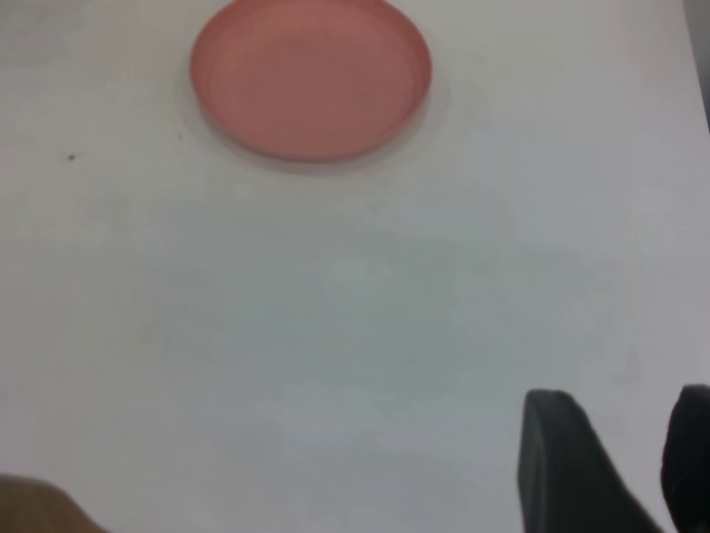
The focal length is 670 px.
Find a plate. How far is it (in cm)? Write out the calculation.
Location: (311, 79)
Edge pixels: (192, 81), (429, 81)
Span in the image = 429 - 192 = 237 px
Real span ≈ 20.0 cm
Depth = focal length * real span / span in the image = 670 * 20.0 / 237 = 56.5 cm
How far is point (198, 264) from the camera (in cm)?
49.5
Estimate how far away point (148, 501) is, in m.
0.41
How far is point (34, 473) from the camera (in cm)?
42.0
